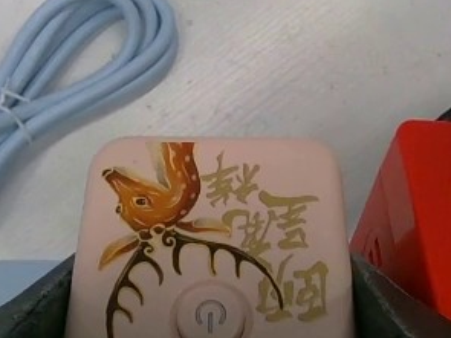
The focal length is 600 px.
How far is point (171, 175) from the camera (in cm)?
12.2
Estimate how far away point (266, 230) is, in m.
0.12
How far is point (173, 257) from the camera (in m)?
0.12
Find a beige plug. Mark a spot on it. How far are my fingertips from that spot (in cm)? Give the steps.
Where the fingertips would meet: pixel (219, 258), depth ≈ 14.8 cm
Beige plug: pixel (210, 326), depth ≈ 10.9 cm
Forward = object depth - fingertip depth = 10.9 - 14.8 = -3.9 cm
Right of the fingertips ≈ 0.0 cm
Down from the fingertips ≈ 0.6 cm
Straight-line distance = √(forward² + right² + down²) = √((-3.9)² + 0.0² + 0.6²) = 3.9 cm
